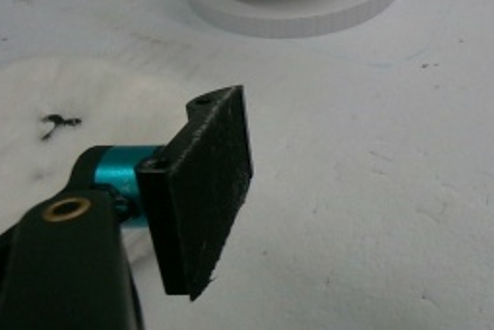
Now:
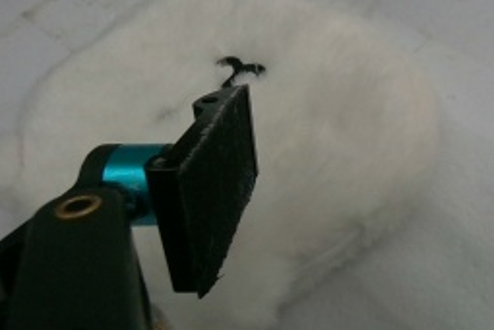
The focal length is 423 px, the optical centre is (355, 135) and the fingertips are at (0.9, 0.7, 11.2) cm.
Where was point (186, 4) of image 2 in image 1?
[14, 75]
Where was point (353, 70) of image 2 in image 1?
[151, 115]
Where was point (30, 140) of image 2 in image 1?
out of view
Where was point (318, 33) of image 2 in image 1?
[127, 91]
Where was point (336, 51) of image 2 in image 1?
[140, 103]
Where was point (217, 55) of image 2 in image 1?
[40, 114]
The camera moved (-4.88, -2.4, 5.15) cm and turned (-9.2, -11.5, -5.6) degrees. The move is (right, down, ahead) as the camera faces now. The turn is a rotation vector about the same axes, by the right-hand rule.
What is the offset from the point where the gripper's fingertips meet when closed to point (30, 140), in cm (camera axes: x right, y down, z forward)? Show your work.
Match in image 1: out of view, so can't triangulate
Depth ≈ 17.4 cm
Right of the camera ≈ -13.6 cm
Down from the camera ≈ 0.2 cm
From the fingertips = (right, down, depth) - fingertips = (-13.6, 0.2, 17.4) - (0.9, 0.7, 11.2) = (-14.5, -0.5, 6.2) cm
If I closed now, would that point be between the fingertips? no
